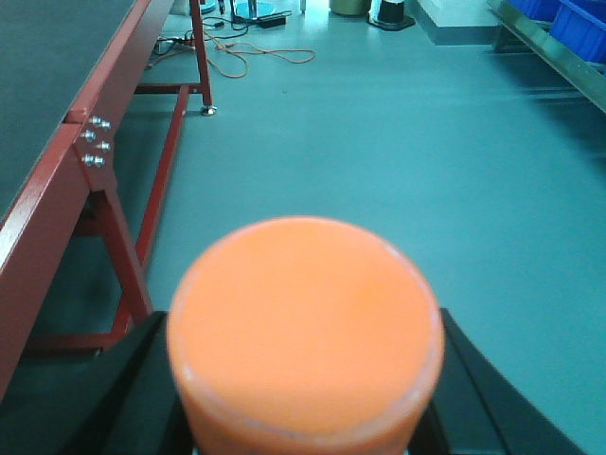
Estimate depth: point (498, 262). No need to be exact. about 5 feet
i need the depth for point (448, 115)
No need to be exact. about 7 feet
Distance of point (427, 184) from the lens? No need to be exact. about 6 feet
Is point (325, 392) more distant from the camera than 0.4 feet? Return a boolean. false
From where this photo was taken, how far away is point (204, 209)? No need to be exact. about 6 feet
